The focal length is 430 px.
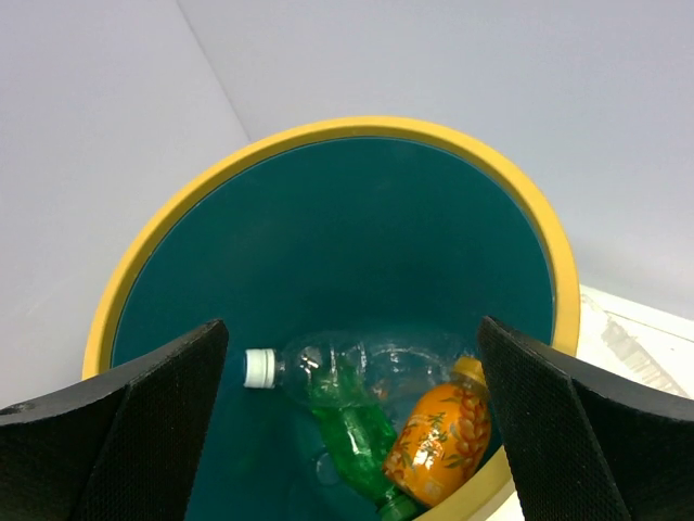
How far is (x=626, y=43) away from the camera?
273mm

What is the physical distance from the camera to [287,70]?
0.477 meters

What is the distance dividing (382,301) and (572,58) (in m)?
0.228

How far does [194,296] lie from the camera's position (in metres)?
0.281

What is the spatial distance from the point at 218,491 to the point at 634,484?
0.834ft

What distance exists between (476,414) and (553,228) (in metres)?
0.163

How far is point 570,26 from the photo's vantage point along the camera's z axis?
0.930 ft

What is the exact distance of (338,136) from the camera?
0.272 metres

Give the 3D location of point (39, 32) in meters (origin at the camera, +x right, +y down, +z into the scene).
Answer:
(-0.299, -0.223, 0.400)

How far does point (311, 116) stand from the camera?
0.519 m

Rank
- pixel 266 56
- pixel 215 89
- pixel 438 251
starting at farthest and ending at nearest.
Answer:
pixel 215 89 > pixel 266 56 > pixel 438 251

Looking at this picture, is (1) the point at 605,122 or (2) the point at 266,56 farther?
(2) the point at 266,56

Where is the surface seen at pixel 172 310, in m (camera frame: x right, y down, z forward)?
(-0.115, 0.027, 0.266)

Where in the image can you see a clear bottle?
(337, 364)

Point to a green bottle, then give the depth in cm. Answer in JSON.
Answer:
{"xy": [354, 440], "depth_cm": 35.6}

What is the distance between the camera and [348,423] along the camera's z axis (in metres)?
0.362

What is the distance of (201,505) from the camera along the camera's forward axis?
0.237 meters

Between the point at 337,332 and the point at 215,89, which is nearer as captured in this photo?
the point at 337,332

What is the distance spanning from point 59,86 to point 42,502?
1.618ft
